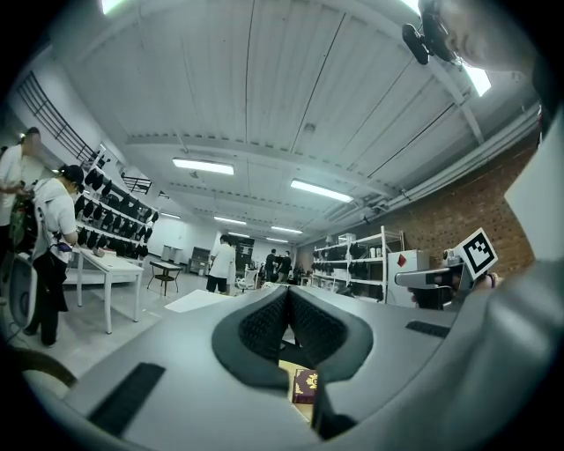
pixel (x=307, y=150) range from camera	1.916 meters
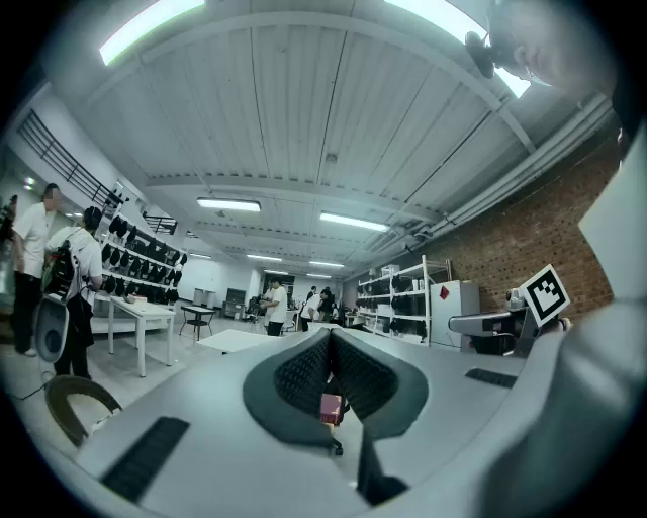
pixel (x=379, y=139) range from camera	1.408 meters
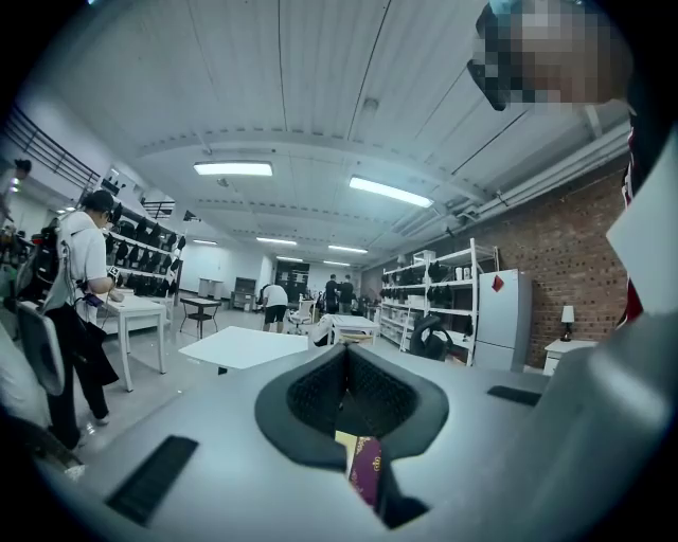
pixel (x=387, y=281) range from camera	4.302 meters
